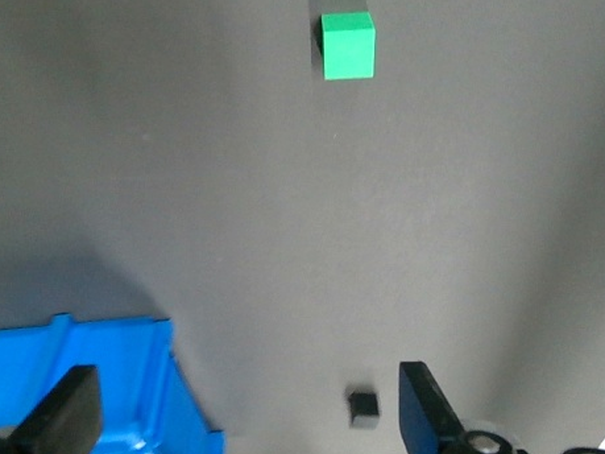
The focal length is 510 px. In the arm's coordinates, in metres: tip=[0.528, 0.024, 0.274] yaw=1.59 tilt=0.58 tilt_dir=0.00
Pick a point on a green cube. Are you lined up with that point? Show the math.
Green cube: at (348, 32)
Going straight down, the gripper lands at: (270, 51)
Error right in the picture ≈ 0.055 m
Error up in the picture ≈ 0.024 m
Picture right, in the arm's axes = (cos(yaw), sin(yaw)) = (cos(1.59), sin(1.59)) = (-0.019, 1.000)
Picture up, in the arm's axes = (-sin(yaw), cos(yaw)) = (-1.000, -0.019)
Move = error right × picture right + error up × picture up = 0.055 × (-0.019, 1.000) + 0.024 × (-1.000, -0.019) = (-0.025, 0.055) m
New position = tip + move = (0.528, 0.024) + (-0.025, 0.055) = (0.503, 0.079) m
Length of the move = √((-0.025)² + 0.055²) = 0.060 m
Lined up (within 0.02 m)? 0.060 ≥ 0.02, so no
